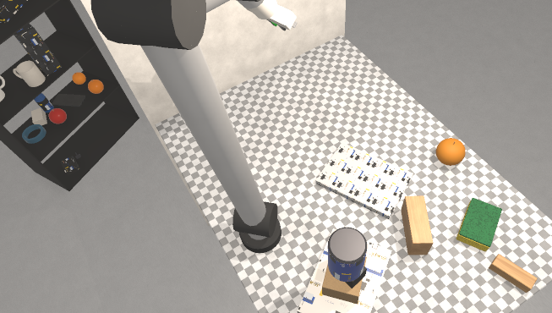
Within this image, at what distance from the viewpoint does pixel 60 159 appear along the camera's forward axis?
221.4cm

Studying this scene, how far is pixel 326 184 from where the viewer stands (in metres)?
1.08

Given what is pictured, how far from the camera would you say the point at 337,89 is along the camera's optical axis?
4.284ft

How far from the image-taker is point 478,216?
964 mm

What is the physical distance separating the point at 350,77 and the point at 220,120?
838 mm

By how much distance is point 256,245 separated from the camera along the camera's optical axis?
0.99m

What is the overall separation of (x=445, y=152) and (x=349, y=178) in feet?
0.85

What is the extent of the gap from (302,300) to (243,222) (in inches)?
8.70

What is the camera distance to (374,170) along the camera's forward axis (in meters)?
1.09

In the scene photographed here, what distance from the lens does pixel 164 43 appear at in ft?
1.39

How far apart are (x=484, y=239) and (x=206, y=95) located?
753 mm

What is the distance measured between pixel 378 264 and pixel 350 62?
717mm

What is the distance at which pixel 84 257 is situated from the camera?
1.87 m

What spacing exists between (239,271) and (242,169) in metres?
0.38

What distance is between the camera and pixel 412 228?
0.93 meters

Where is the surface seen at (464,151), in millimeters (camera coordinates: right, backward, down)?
(497, -1054, -14)

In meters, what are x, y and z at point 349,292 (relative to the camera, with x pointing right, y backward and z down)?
(0.157, -0.853, 0.289)

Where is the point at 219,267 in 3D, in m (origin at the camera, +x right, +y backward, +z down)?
(-0.245, -1.765, 0.483)

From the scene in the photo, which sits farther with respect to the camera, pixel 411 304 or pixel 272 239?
pixel 272 239
